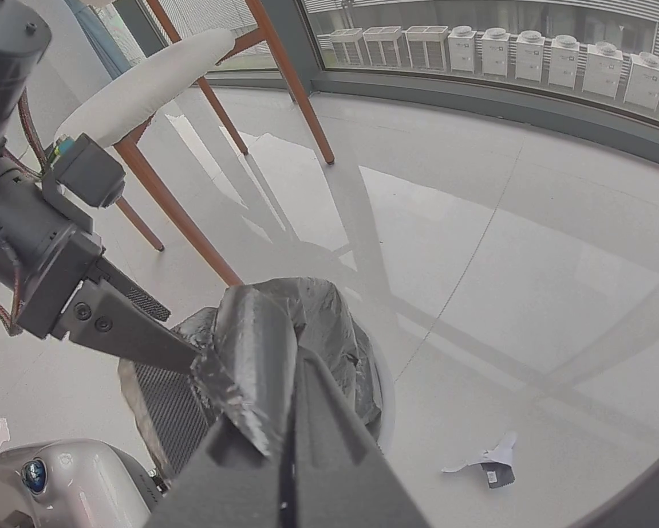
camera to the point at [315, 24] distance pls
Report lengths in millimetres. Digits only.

853

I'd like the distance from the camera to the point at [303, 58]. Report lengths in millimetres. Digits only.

930

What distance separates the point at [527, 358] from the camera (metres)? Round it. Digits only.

0.43

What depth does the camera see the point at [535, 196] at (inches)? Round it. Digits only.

22

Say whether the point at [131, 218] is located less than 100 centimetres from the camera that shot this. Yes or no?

Yes

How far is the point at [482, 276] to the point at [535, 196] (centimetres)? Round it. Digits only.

22

